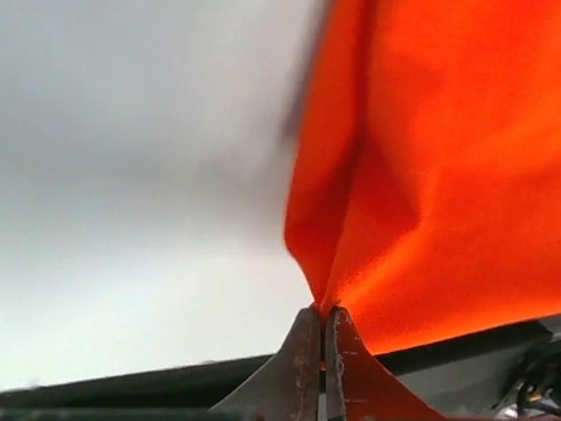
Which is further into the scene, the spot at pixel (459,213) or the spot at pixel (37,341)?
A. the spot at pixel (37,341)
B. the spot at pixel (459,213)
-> B.
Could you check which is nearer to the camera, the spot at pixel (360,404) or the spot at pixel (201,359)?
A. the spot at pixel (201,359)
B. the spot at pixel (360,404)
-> B.
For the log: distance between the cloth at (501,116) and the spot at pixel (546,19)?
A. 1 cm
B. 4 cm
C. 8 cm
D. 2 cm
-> B.
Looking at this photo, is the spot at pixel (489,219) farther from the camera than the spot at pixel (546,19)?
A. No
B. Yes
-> B.
